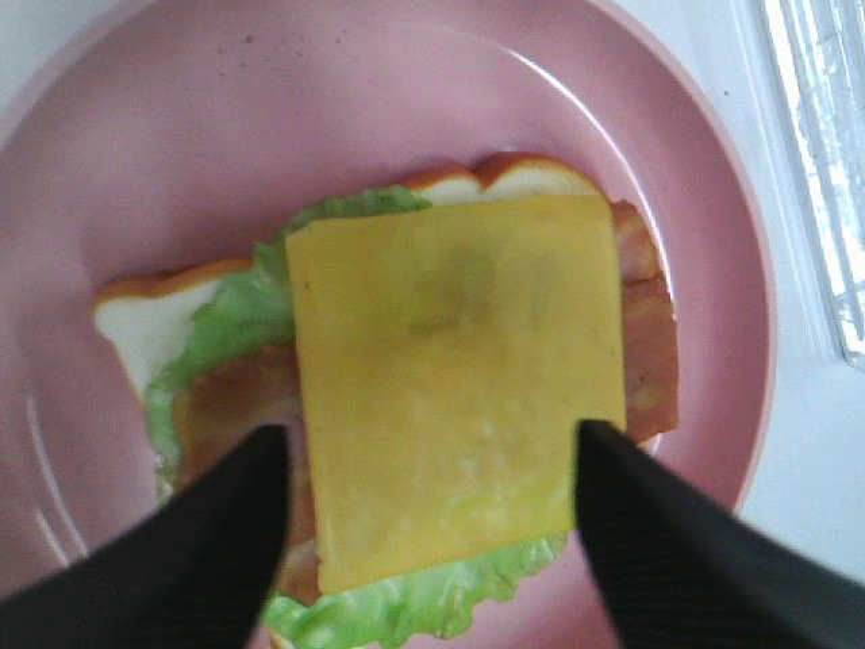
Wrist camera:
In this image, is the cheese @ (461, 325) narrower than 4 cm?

no

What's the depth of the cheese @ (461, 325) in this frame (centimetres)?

15.4 cm

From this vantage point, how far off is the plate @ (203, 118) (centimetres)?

15.4 cm

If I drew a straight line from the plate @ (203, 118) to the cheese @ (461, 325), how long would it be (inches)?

3.0 in

